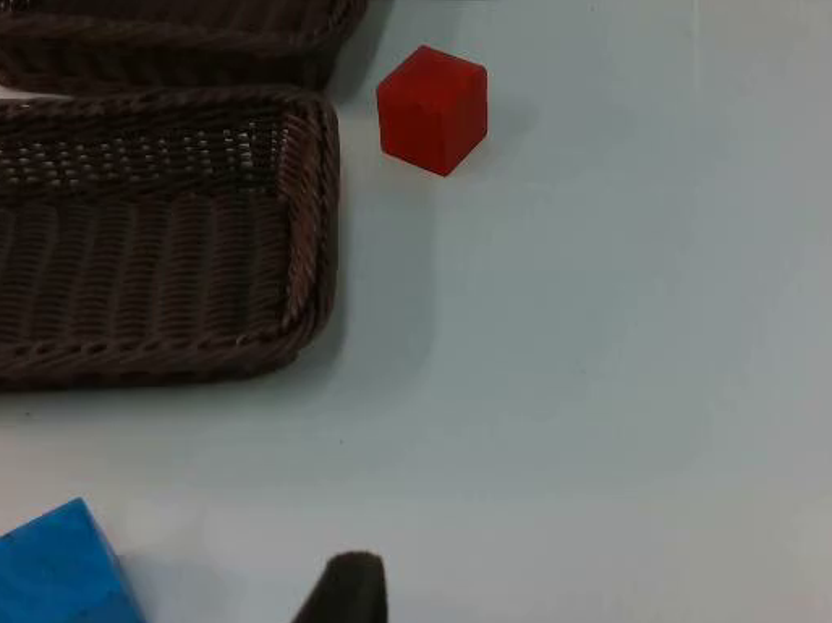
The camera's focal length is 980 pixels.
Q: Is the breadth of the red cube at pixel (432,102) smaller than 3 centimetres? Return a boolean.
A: false
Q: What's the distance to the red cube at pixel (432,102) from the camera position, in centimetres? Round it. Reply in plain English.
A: The distance from the camera to the red cube at pixel (432,102) is 56 centimetres.
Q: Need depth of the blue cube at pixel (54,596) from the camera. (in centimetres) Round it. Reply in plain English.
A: The range from the camera to the blue cube at pixel (54,596) is 37 centimetres.
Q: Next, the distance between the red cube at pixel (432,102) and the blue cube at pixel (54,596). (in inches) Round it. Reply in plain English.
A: A string stretched from the red cube at pixel (432,102) to the blue cube at pixel (54,596) would measure 13 inches.
